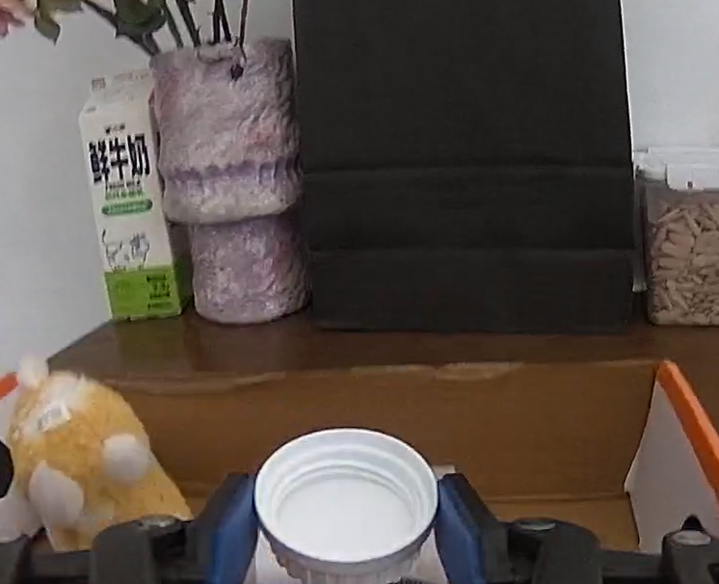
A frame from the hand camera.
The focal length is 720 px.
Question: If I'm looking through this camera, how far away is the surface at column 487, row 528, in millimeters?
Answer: That's 108 mm.

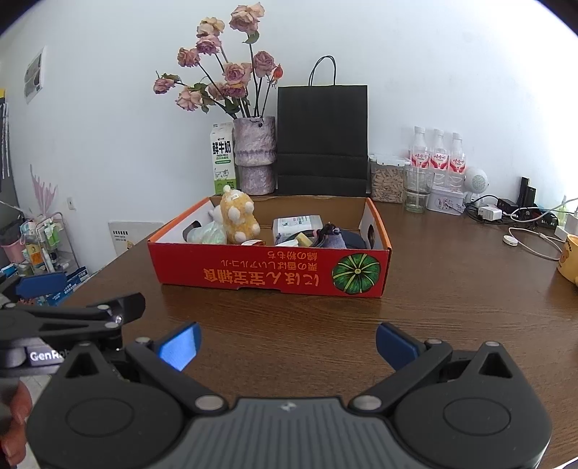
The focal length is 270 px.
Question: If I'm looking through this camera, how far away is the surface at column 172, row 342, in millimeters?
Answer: That's 98 mm.

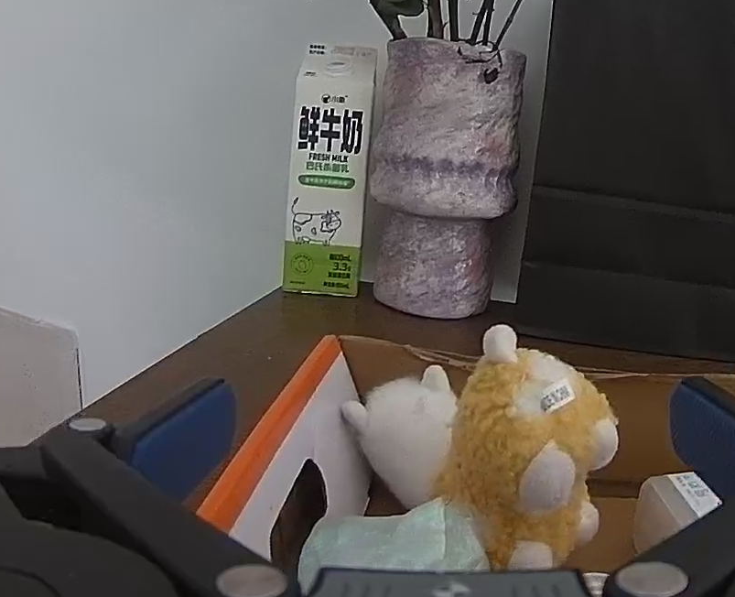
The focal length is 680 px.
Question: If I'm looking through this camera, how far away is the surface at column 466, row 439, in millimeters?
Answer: That's 239 mm.

